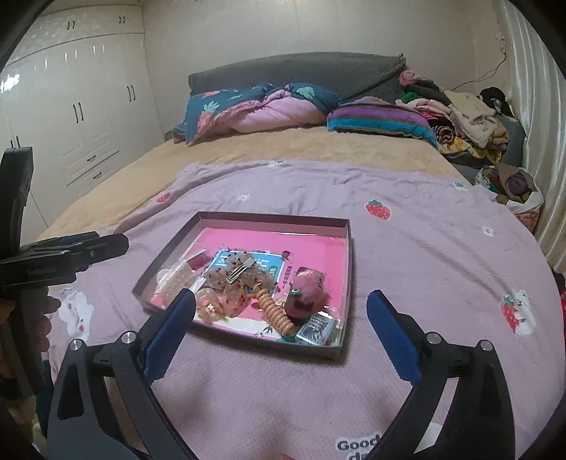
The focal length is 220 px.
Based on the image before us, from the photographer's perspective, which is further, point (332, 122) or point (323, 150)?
point (332, 122)

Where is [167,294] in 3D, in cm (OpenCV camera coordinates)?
(-16.2, 8.9, 27.0)

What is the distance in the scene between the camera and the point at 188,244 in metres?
0.402

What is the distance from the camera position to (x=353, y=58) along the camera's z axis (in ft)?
4.667

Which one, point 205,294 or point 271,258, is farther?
point 271,258

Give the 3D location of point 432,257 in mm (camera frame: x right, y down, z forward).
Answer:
(256, 42, 300)

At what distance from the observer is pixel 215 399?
180 mm

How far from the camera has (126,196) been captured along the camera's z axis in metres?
0.716

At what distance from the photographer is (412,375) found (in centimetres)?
5.6

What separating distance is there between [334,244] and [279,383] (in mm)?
242

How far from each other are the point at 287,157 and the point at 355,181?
306mm

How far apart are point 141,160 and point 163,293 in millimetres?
1347

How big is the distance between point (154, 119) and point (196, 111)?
5.553 ft

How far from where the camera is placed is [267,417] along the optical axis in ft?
0.538

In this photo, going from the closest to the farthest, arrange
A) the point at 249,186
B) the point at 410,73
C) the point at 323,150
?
the point at 249,186 → the point at 323,150 → the point at 410,73

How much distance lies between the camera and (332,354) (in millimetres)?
201

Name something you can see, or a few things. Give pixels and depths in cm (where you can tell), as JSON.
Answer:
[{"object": "tan bedspread", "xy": [283, 145], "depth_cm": 91.1}, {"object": "white wardrobe", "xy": [71, 106]}, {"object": "orange spiral hair tie", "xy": [274, 311]}, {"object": "pink fuzzy clip", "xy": [308, 287], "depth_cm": 22.9}]

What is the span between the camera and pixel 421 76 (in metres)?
1.228
